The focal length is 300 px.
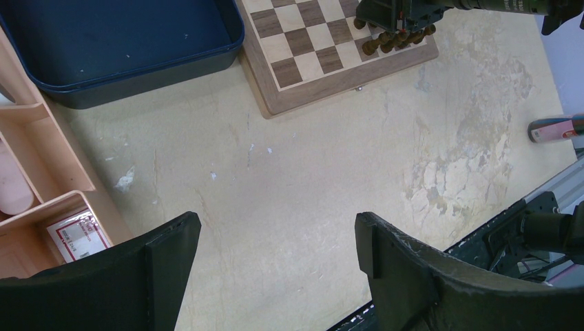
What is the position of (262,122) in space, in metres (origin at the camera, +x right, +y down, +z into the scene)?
(-0.041, -0.054, 0.350)

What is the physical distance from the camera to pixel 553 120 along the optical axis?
1.688 ft

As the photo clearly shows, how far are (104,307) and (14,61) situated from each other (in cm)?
27.0

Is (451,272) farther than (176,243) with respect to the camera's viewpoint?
No

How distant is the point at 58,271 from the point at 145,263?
0.075 feet

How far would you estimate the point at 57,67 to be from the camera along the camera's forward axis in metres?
0.276

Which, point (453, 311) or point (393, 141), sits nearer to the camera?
point (453, 311)

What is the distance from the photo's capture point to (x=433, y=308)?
7.3 cm

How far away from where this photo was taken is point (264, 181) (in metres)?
0.346

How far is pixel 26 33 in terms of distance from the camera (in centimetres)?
26.9

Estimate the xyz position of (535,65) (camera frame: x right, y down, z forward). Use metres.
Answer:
(0.470, -0.203, 0.576)

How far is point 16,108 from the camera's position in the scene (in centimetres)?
22.2

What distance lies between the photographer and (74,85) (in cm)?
23.6

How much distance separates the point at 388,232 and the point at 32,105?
0.927ft

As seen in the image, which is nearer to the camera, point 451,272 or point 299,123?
point 451,272

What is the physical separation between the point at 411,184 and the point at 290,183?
0.619ft

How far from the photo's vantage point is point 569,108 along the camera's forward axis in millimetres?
629

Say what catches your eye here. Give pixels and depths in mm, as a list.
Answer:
- board [303,68]: 349 mm
